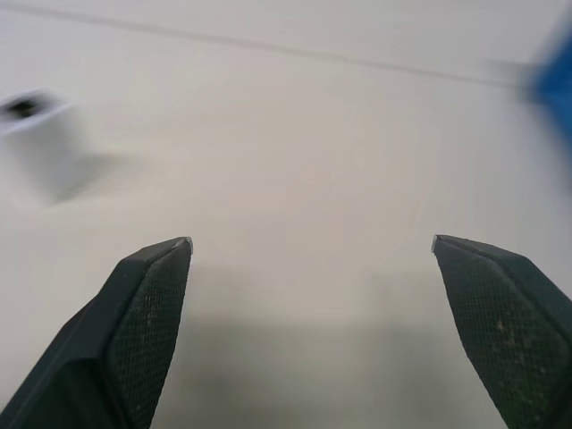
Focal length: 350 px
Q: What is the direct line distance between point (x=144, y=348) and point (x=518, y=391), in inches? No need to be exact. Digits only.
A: 3
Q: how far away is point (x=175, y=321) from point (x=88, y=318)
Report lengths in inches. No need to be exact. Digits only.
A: 1
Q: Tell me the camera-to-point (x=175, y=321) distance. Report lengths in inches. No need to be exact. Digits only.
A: 3
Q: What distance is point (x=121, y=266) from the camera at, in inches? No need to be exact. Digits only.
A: 3
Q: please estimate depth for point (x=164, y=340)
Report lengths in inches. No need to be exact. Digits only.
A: 3
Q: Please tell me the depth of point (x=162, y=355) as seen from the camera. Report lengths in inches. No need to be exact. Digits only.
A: 3
